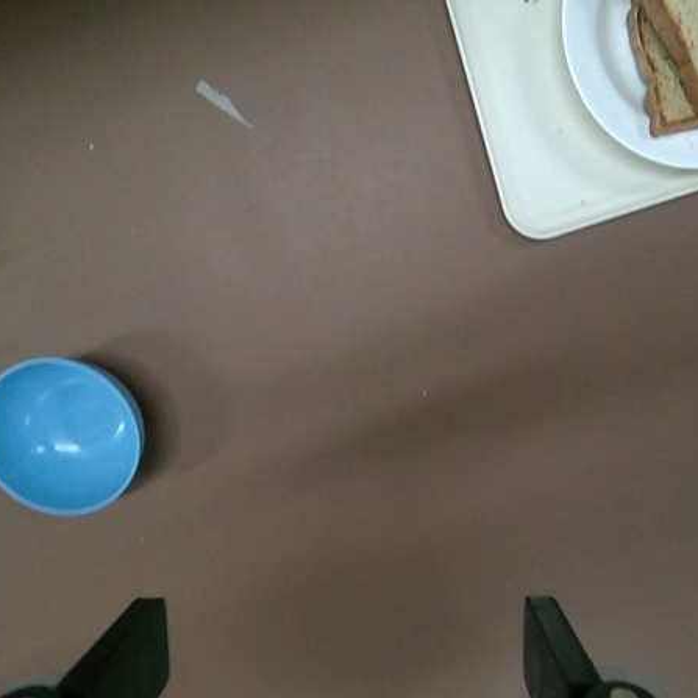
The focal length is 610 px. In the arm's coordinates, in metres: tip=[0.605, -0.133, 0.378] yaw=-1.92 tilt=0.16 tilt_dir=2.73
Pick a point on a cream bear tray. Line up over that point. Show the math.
Cream bear tray: at (566, 178)
Spot straight below the gripper: (377, 347)
Error right in the picture ≈ 0.159 m
Error up in the picture ≈ 0.138 m
Picture right, in the arm's axes = (cos(yaw), sin(yaw)) = (cos(-1.92), sin(-1.92)) = (-0.342, -0.940)
Picture up, in the arm's axes = (-sin(yaw), cos(yaw)) = (0.940, -0.342)
Move = error right × picture right + error up × picture up = 0.159 × (-0.342, -0.940) + 0.138 × (0.940, -0.342) = (0.075, -0.197) m
New position = tip + move = (0.605, -0.133) + (0.075, -0.197) = (0.680, -0.330) m
Length of the move = √(0.075² + (-0.197)²) = 0.211 m
Lined up to begin with (within 0.02 m)? 0.211 ≥ 0.02, so no
